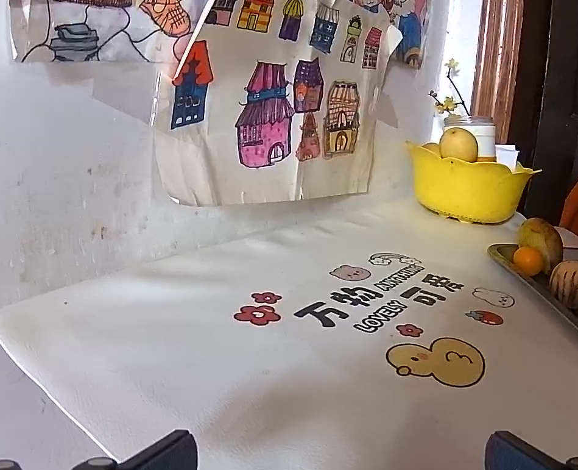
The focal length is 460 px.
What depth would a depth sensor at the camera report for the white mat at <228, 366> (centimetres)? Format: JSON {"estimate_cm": 24.4}
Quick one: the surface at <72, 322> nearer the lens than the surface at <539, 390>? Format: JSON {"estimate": false}
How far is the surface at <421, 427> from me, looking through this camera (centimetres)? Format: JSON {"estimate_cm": 19.8}
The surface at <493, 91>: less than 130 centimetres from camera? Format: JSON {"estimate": true}
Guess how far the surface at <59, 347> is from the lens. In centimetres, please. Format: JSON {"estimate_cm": 24.6}
